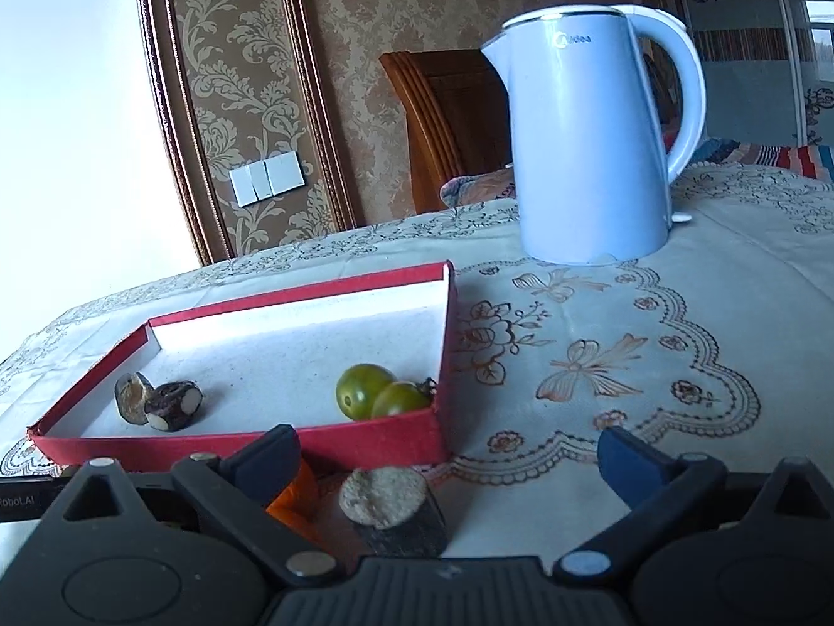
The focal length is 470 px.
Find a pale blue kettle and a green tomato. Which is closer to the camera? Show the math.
Pale blue kettle: at (593, 168), depth ≈ 37.6 cm
Green tomato: at (363, 381), depth ≈ 24.1 cm
Comparison: 24.1 < 37.6
Answer: green tomato
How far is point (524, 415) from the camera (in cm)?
23.6
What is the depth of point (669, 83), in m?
2.36
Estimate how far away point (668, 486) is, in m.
0.07
